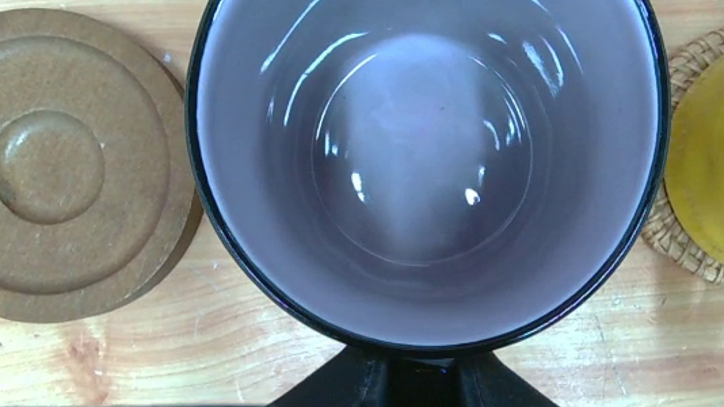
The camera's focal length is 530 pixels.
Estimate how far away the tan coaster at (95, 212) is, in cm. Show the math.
Physical span ≈ 10.2 cm
Edge pixels: (93, 21), (93, 314)
Span in the image = 314 − 21 = 293 px
Distance from the camera = focal length × physical span / span in the image = 530 × 10.2 / 293 = 18.5 cm
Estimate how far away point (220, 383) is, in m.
0.196
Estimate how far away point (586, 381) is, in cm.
19.8
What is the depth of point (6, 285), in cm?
18.5
